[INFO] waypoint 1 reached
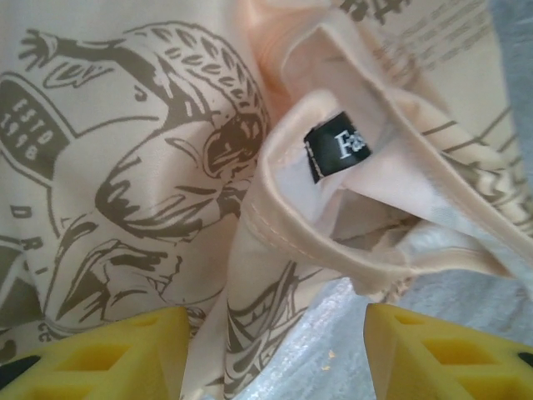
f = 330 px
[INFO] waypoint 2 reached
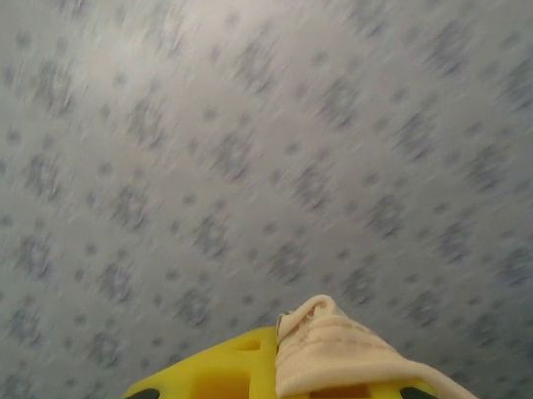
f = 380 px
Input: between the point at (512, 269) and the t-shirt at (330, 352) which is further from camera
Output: the point at (512, 269)
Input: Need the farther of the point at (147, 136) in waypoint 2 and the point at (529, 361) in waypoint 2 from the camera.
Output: the point at (529, 361) in waypoint 2
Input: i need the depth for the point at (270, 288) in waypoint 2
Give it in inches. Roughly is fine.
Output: 17 in
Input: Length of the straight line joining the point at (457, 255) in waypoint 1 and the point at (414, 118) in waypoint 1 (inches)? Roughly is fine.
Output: 2 in
